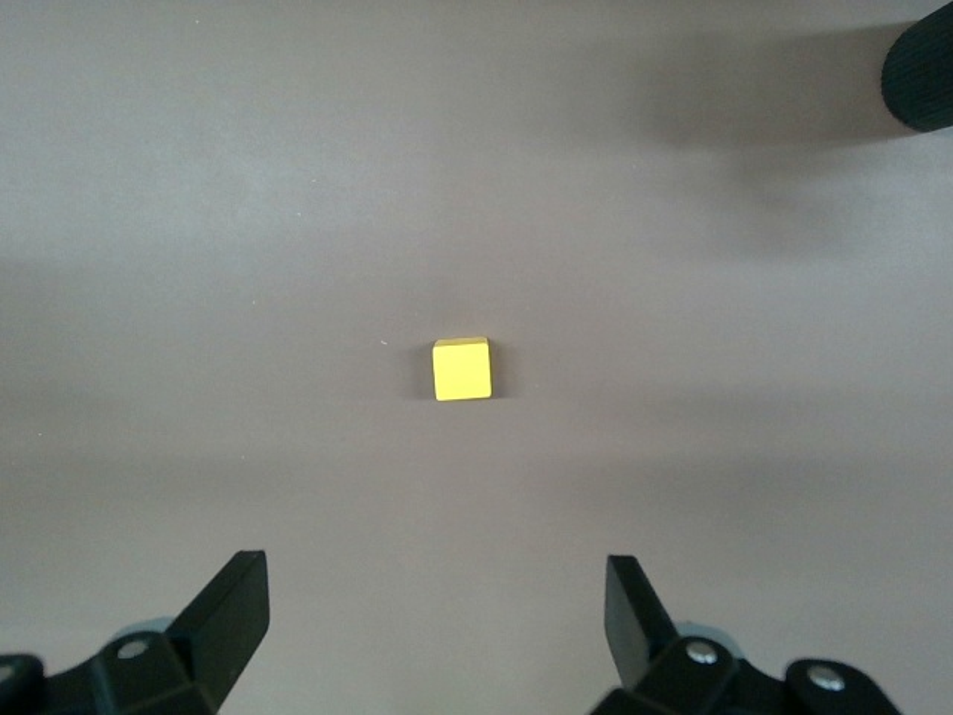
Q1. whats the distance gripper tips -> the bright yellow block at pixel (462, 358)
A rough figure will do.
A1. About 14 in straight-line.

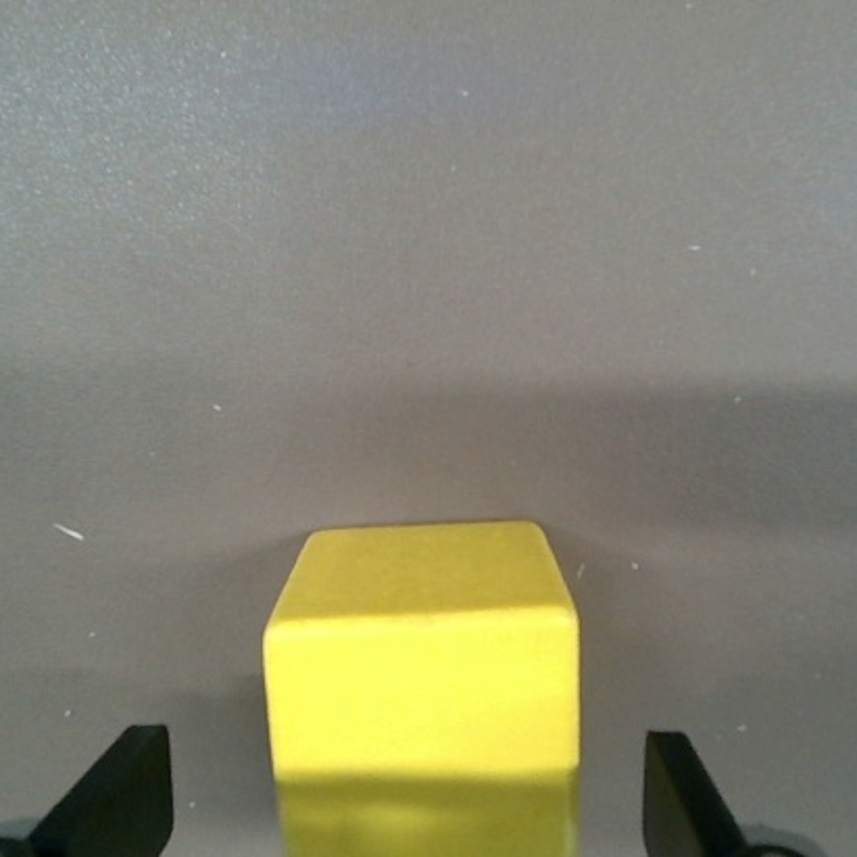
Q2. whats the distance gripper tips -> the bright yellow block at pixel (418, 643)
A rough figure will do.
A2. About 2 in straight-line.

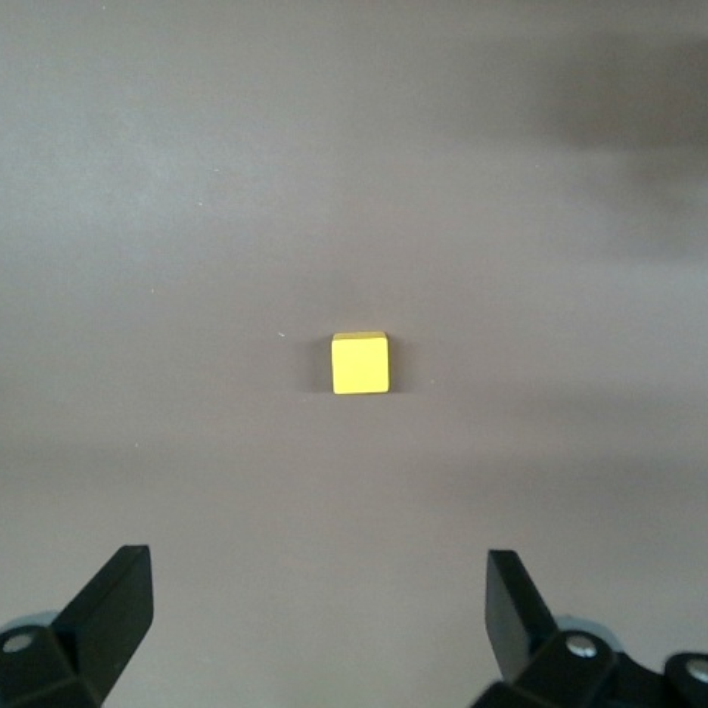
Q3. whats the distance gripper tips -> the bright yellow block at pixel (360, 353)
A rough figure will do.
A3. About 14 in straight-line.

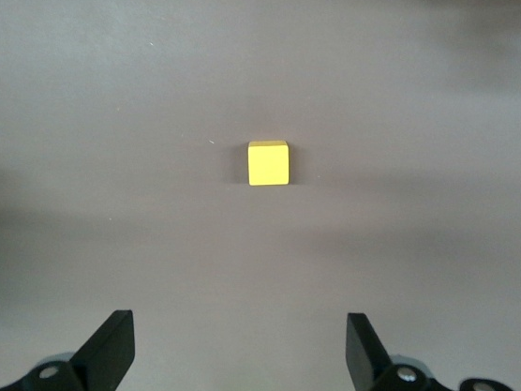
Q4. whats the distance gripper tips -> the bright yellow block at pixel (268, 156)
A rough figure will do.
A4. About 12 in straight-line.

